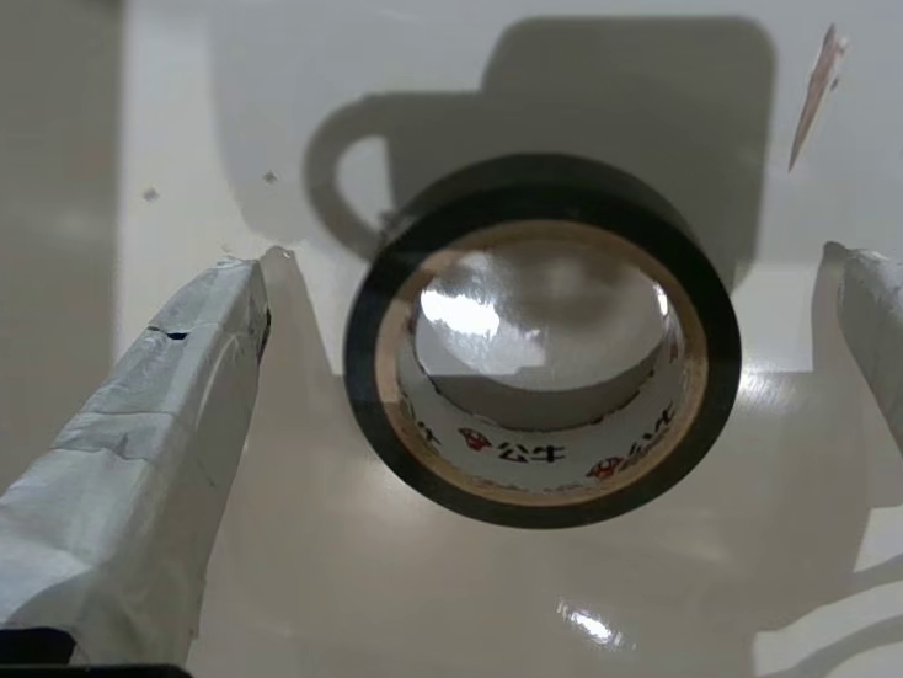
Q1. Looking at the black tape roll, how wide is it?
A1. Approx. 0.07 m.

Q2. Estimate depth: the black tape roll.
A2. Approx. 0.15 m.

